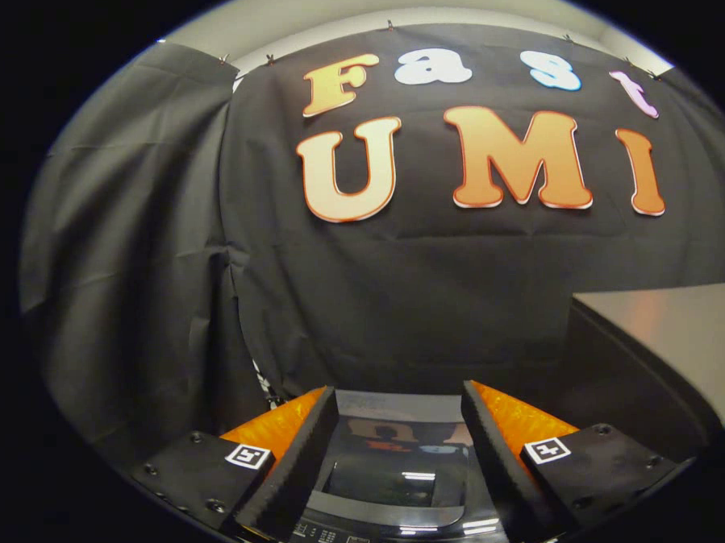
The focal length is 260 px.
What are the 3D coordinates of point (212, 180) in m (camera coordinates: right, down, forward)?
(-0.514, -0.348, 0.737)

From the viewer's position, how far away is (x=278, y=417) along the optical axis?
0.11m

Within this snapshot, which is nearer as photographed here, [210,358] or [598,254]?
[598,254]

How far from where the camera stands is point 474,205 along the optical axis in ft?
1.91

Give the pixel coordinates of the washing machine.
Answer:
[392,474]

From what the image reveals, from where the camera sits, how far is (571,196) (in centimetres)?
48.5

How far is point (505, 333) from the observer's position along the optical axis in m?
0.59

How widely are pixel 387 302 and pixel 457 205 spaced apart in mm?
340

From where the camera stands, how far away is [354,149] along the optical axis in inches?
26.68

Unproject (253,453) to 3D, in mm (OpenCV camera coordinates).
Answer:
(-43, 73, 67)

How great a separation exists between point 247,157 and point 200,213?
27.8 cm

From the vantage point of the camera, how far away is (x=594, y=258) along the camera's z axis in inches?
18.93

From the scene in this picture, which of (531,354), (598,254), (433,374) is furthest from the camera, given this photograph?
(433,374)

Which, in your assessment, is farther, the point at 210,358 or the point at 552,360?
the point at 210,358

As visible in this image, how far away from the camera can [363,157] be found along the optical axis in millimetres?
671

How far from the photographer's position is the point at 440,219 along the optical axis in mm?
619

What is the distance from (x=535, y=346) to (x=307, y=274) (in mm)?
692

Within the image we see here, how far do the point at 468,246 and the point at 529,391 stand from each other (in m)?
0.52
